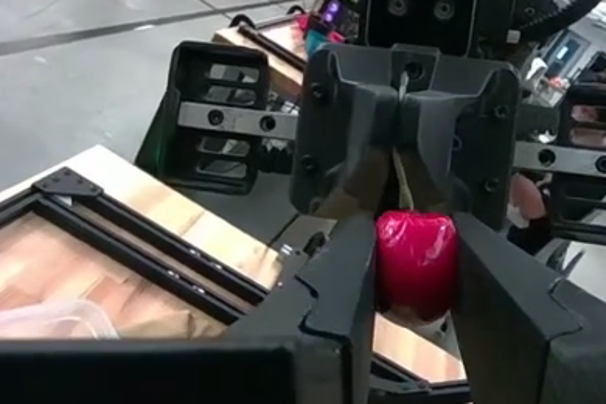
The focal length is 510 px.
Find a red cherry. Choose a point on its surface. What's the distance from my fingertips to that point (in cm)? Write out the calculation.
Where the fingertips would meet: at (419, 240), depth ≈ 11.0 cm
Red cherry: at (417, 235), depth ≈ 9.6 cm
Ahead = object depth - fingertip depth = 9.6 - 11.0 = -1.4 cm
Right of the fingertips ≈ -0.2 cm
Down from the fingertips ≈ -0.3 cm
Distance = sqrt(ahead^2 + right^2 + down^2) = sqrt((-1.4)^2 + (-0.2)^2 + (-0.3)^2) = 1.4 cm
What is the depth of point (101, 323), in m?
0.452
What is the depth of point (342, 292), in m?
0.069
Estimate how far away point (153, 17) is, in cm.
377.4
